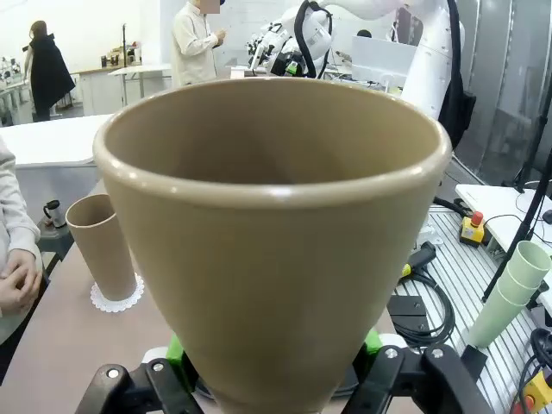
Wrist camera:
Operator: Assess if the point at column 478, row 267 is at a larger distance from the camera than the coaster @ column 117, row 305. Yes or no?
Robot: Yes.
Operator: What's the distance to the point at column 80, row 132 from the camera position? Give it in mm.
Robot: I'd say 1128 mm.
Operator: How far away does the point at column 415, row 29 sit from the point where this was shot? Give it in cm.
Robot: The point at column 415, row 29 sits about 373.0 cm away.
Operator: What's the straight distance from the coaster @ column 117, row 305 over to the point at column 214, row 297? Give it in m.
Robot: approx 0.470 m
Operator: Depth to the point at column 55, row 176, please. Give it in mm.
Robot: Depth: 977 mm.
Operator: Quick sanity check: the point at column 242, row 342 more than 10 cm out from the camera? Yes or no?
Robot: No.
